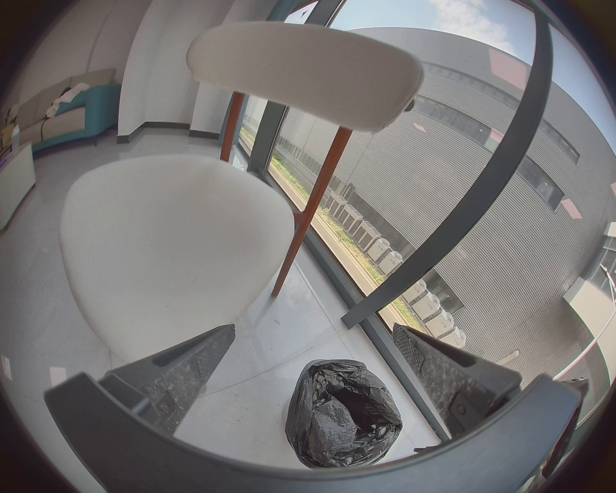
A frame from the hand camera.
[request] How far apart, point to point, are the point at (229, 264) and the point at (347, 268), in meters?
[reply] 0.775 m
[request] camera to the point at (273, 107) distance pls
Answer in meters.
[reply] 1.085 m
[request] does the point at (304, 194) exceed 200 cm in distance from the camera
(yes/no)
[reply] No
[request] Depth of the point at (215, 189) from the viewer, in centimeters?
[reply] 25.7 cm
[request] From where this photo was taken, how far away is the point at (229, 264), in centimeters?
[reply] 17.6 cm
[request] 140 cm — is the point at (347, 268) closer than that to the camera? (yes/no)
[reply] Yes
